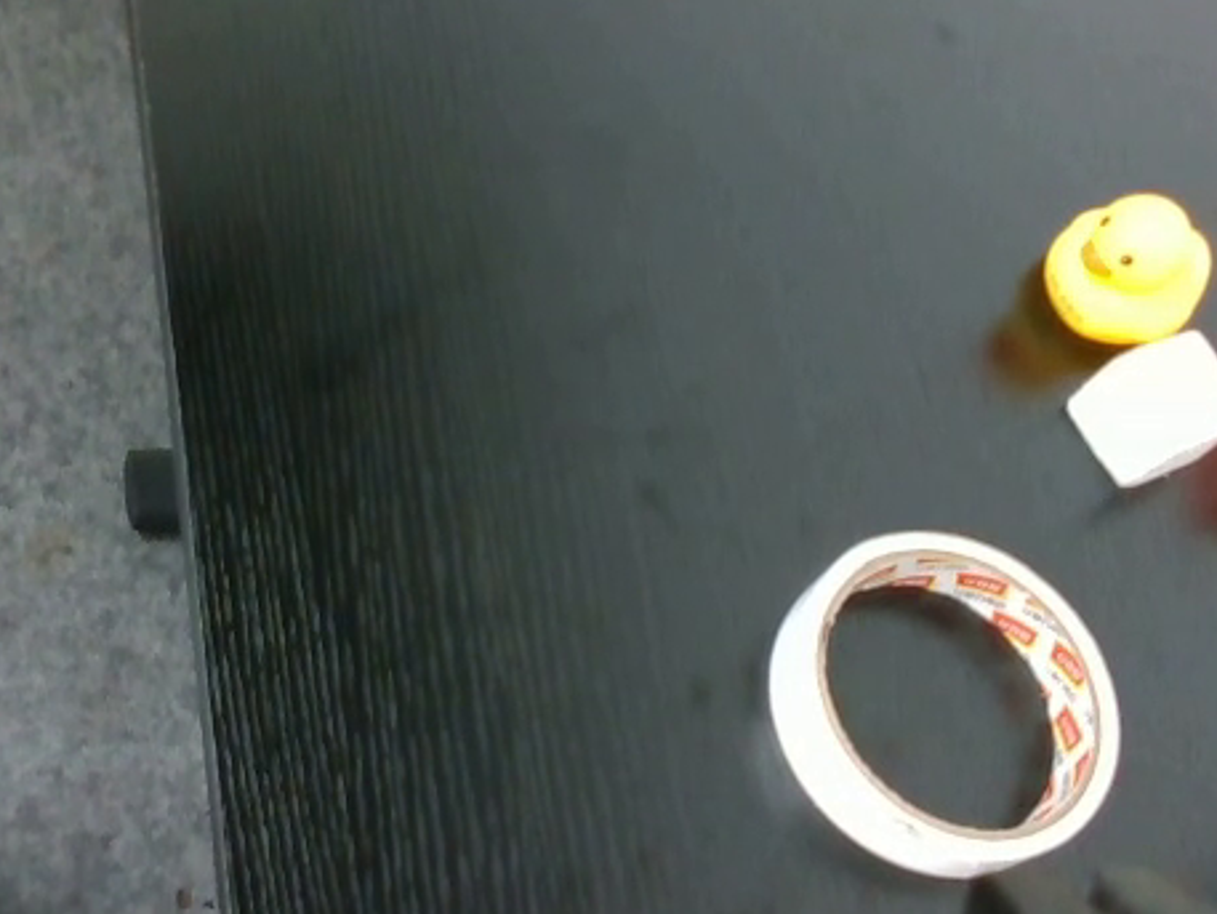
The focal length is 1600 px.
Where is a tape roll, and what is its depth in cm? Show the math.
Pixel: (944, 704)
Endpoints: (817, 580), (1071, 835)
Span in pixels = √((1071 - 817)² + (835 - 580)²) = 360 px
True span ≈ 9.1 cm
Depth = focal length × true span / span in pixels = 1600 × 9.1 / 360 = 40.4 cm
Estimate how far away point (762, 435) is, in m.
0.461
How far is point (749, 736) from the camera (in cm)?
42.7
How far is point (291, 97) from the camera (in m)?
0.461
